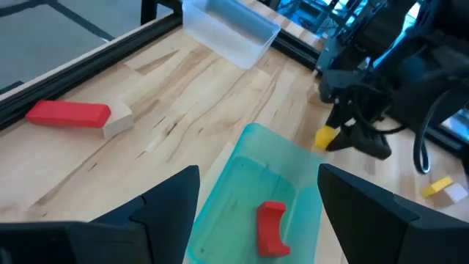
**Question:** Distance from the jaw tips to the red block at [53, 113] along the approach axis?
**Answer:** About 17.8 centimetres along the axis.

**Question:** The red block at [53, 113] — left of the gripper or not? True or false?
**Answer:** True.

